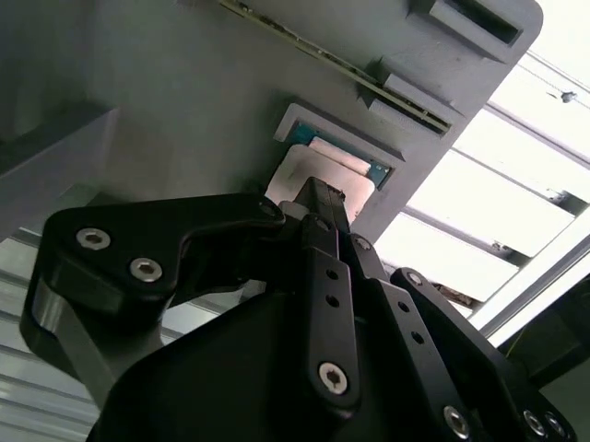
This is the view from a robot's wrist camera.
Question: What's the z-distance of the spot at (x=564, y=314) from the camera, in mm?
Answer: 1216 millimeters

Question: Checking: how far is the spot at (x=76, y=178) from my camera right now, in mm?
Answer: 158 millimeters

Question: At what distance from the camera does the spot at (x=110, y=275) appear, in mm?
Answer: 68 millimeters

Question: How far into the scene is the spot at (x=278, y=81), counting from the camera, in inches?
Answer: 6.1 inches

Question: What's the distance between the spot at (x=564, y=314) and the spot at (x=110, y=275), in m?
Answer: 1.522 meters

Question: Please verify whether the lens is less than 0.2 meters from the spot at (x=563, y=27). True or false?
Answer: True

